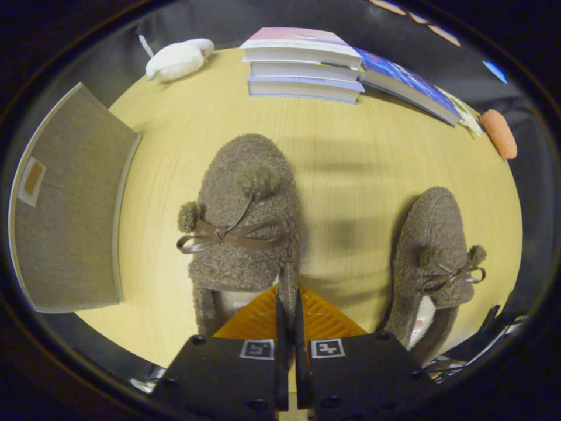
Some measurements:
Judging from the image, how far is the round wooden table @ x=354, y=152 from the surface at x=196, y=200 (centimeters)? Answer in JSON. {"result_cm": 18.7}
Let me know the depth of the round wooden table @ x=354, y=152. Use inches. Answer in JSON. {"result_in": 7.9}
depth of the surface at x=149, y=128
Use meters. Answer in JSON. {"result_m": 0.228}
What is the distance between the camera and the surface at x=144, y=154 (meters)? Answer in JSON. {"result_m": 0.212}
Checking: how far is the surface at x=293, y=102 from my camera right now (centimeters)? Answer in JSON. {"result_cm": 22.7}
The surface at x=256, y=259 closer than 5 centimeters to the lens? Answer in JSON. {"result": false}
